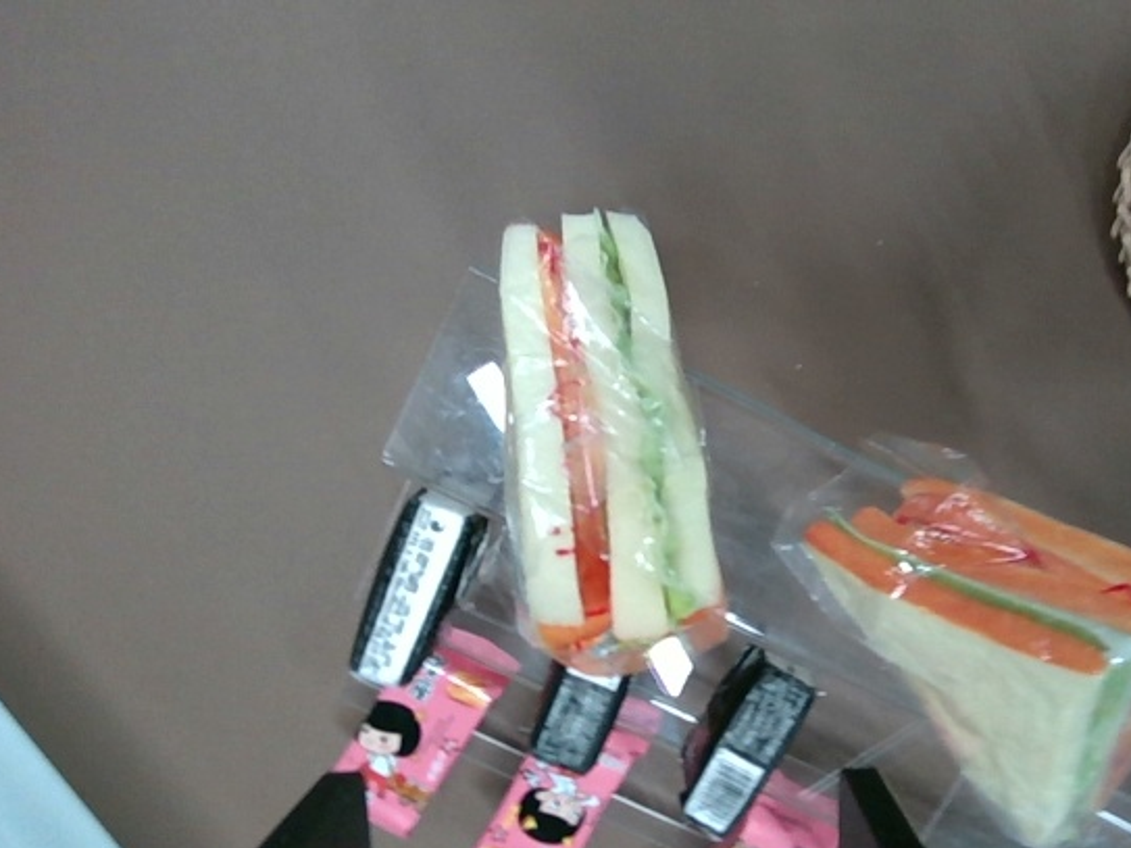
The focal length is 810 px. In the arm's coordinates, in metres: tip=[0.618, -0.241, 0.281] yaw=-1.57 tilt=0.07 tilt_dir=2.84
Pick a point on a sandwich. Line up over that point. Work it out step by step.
Sandwich: pixel (605, 446)
Where the gripper would land: (628, 670)
Error right in the image ≈ -0.004 m
Error up in the image ≈ 0.057 m
Image right, in the arm's axes = (cos(yaw), sin(yaw)) = (cos(-1.57), sin(-1.57)) = (0.001, -1.000)
Image up, in the arm's axes = (-sin(yaw), cos(yaw)) = (1.000, 0.001)
Move = error right × image right + error up × image up = -0.004 × (0.001, -1.000) + 0.057 × (1.000, 0.001) = (0.057, 0.004) m
Goal = tip + move = (0.618, -0.241) + (0.057, 0.004) = (0.675, -0.237) m
Distance to move = √(0.057² + 0.004²) = 0.057 m
Lined up already (within 0.02 m)? 0.057 ≥ 0.02, so no
